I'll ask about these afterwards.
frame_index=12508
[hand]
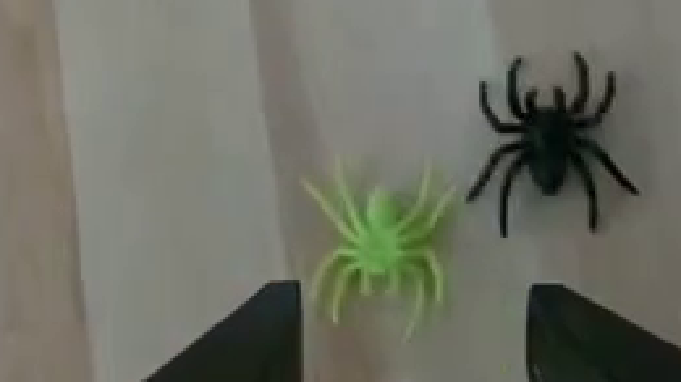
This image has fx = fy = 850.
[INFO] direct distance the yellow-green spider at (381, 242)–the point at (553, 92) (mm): 41
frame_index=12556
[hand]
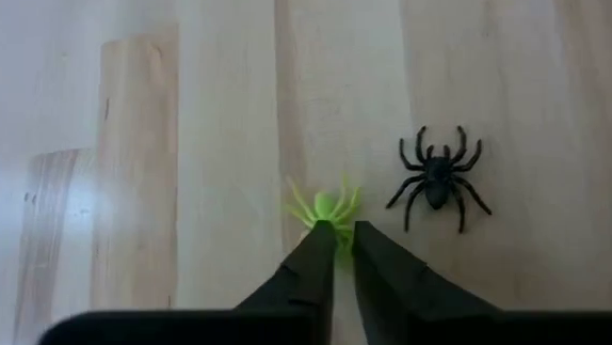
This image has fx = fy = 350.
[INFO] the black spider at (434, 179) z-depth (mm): 102
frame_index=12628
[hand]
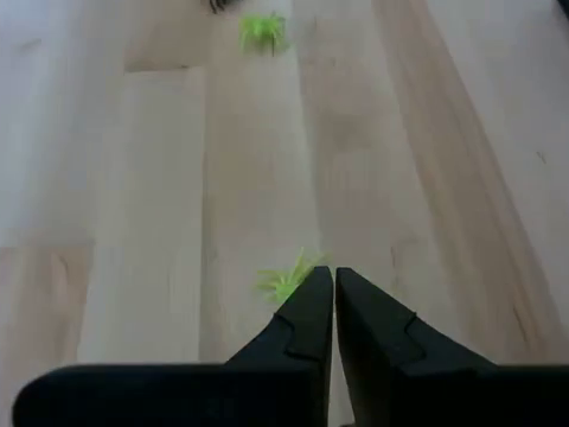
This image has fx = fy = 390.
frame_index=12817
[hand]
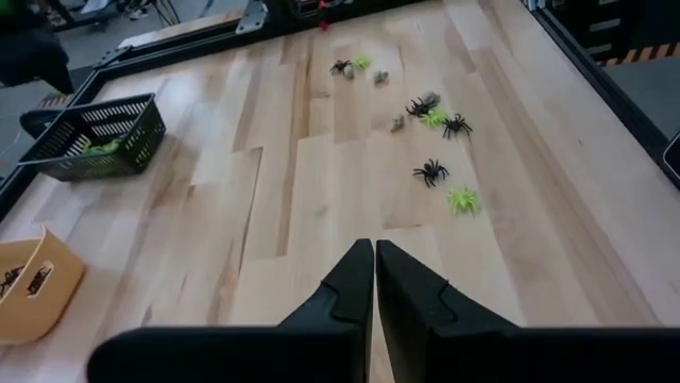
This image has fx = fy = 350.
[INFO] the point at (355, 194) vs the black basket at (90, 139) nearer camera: point at (355, 194)
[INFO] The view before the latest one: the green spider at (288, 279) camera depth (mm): 142
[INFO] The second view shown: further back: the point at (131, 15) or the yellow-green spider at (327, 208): point at (131, 15)
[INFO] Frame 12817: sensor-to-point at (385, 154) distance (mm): 358
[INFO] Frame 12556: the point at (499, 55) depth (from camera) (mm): 103
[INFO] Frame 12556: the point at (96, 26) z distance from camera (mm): 162
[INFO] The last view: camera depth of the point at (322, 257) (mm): 298
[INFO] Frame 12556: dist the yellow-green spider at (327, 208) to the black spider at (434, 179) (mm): 34
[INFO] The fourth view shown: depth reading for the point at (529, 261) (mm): 254
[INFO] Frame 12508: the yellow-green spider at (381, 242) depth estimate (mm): 158
